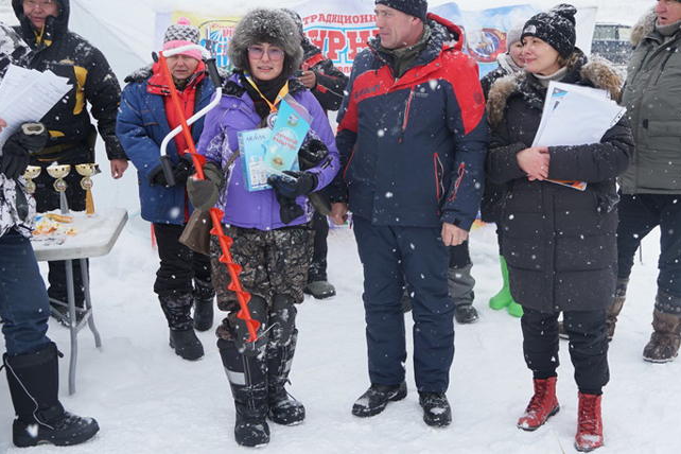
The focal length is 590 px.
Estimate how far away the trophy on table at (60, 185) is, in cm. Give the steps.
Edges: (52, 163), (69, 212)
Physical size ≈ 29.6 cm
Size in the image = √((69 - 52)² + (212 - 163)²) = 52 px
Distance from the camera = focal length × physical size / size in the image = 590 × 29.6 / 52 = 335.8 cm
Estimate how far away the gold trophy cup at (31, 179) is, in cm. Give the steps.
Edges: (37, 165), (29, 193)
Physical size ≈ 15.1 cm
Size in the image = √((37 - 29)² + (193 - 165)²) = 29 px
Distance from the camera = focal length × physical size / size in the image = 590 × 15.1 / 29 = 307.2 cm
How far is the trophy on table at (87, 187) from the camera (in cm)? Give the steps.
Edges: (81, 163), (92, 214)
Physical size ≈ 30.2 cm
Size in the image = √((92 - 81)² + (214 - 163)²) = 52 px
Distance from the camera = focal length × physical size / size in the image = 590 × 30.2 / 52 = 342.7 cm
